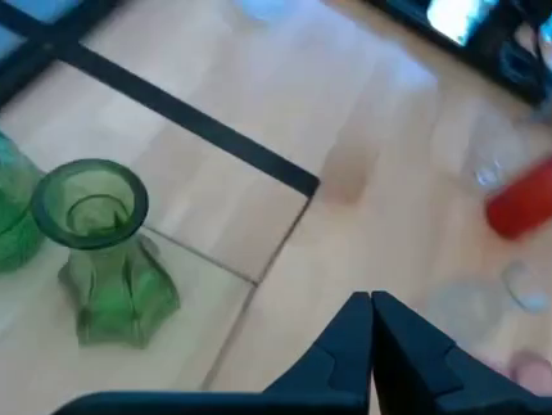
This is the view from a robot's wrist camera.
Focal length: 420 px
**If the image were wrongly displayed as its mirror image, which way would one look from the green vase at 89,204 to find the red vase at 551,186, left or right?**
left

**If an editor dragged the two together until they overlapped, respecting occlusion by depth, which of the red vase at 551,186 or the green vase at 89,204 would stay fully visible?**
the green vase

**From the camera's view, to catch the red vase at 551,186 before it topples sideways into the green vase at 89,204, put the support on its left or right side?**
left

